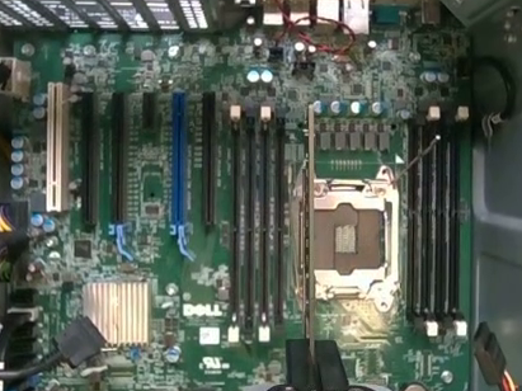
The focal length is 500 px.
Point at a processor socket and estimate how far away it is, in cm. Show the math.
Pixel: (356, 238)
Endpoints: (356, 180), (356, 297)
Apparent span = 297 - 180 = 117 px
Real span: about 8.2 cm
Depth = focal length * real span / apparent span = 500 * 8.2 / 117 = 35.0 cm
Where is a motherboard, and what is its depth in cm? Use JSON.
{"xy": [240, 192], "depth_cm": 35.0}
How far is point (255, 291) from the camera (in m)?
0.35
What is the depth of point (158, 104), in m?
0.35
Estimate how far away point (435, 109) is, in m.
0.34
